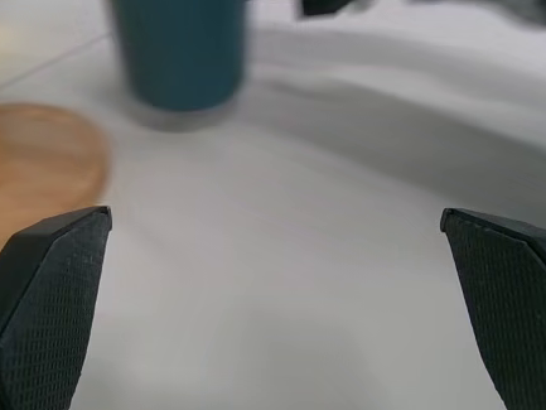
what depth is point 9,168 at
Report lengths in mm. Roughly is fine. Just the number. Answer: 244
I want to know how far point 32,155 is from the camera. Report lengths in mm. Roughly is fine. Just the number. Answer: 254
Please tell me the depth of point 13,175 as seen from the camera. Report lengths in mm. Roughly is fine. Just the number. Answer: 240
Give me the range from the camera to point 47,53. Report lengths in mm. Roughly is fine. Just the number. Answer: 373
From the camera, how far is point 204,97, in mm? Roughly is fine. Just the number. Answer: 285
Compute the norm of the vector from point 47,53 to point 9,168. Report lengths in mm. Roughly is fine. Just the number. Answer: 169
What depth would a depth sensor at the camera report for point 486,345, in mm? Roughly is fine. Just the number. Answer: 90
